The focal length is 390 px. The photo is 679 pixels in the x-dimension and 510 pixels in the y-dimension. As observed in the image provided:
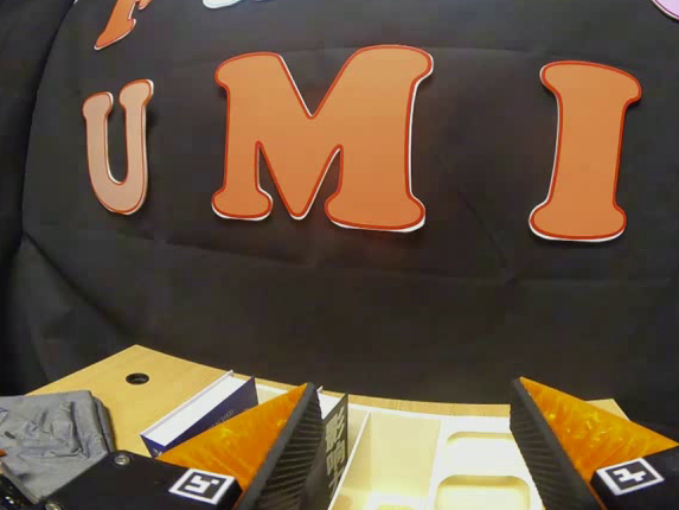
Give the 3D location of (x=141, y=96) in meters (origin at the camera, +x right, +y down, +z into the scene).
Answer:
(-0.431, -0.356, 0.652)

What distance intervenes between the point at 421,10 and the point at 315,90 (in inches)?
8.74

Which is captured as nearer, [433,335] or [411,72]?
[411,72]

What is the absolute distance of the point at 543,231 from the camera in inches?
20.00

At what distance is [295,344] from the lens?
2.347ft

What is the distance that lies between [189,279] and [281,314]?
0.22 meters

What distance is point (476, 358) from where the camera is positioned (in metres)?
0.61

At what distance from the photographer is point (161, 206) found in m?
0.71

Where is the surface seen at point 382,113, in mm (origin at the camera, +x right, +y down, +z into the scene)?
(57, -233, 515)

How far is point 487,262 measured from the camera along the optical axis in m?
0.55

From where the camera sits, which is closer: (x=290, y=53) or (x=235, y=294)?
(x=290, y=53)

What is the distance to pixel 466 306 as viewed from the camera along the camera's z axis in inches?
23.06

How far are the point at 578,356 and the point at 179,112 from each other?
900 mm

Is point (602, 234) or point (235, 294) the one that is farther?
point (235, 294)

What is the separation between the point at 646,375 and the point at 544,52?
0.69 meters

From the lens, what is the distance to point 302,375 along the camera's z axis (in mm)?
742

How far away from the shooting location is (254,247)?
2.190 ft

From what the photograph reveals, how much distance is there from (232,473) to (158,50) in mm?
849

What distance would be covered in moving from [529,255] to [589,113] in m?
0.27

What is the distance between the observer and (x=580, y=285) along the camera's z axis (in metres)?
0.52

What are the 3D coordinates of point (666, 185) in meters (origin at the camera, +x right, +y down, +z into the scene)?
(0.512, -0.118, 0.426)
